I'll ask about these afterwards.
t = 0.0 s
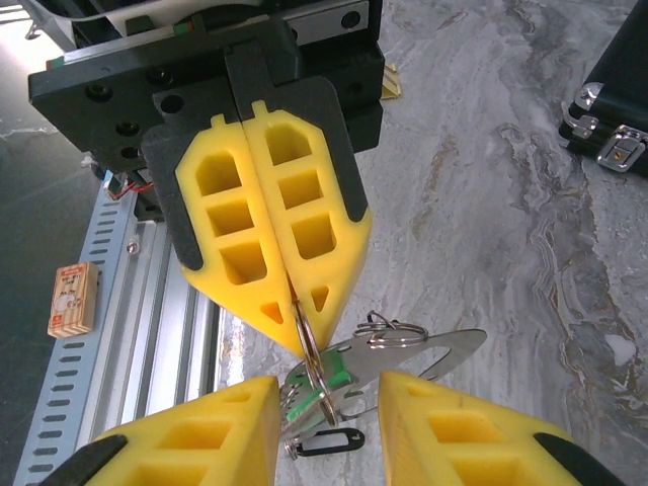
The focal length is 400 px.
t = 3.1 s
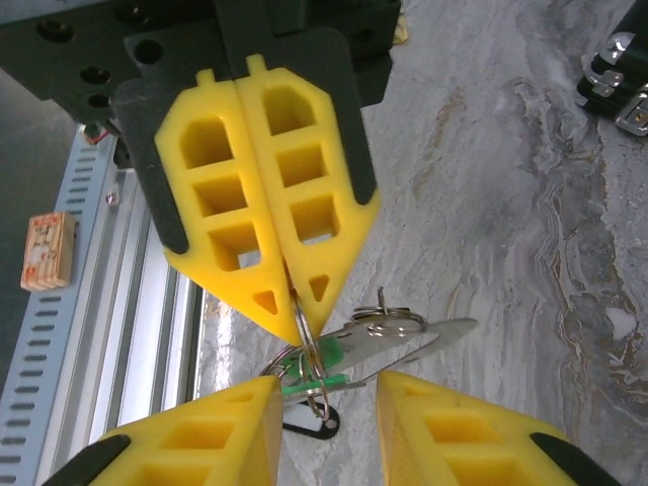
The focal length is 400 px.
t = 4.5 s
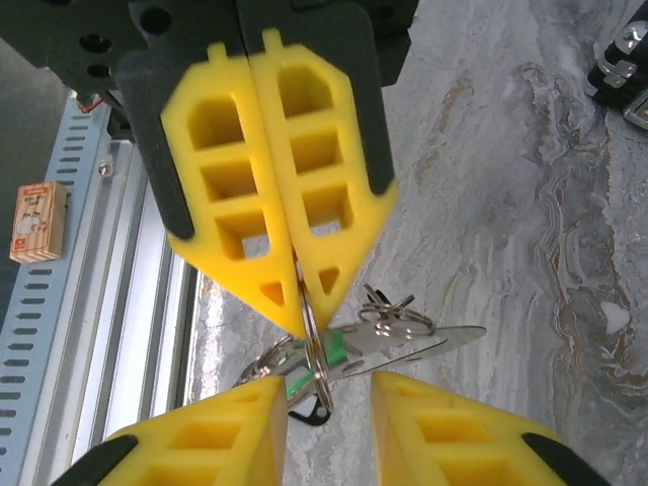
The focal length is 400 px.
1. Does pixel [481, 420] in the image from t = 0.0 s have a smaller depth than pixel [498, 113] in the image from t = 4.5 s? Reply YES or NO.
YES
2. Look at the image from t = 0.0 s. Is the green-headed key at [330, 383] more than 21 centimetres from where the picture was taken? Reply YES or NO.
NO
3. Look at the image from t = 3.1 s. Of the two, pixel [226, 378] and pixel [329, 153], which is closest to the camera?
Pixel [329, 153]
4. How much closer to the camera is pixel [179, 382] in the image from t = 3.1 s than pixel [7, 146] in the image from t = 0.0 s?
17.6 centimetres
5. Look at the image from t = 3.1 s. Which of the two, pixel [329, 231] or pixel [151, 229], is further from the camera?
Pixel [151, 229]
